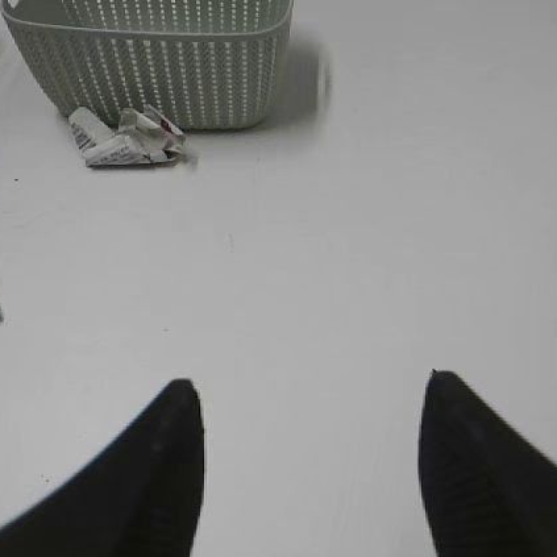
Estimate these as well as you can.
How long is a straight line from the fingertips to the basket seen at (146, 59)? (Unit: centimeters) A rough figure will do. Format: JSON
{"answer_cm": 41}
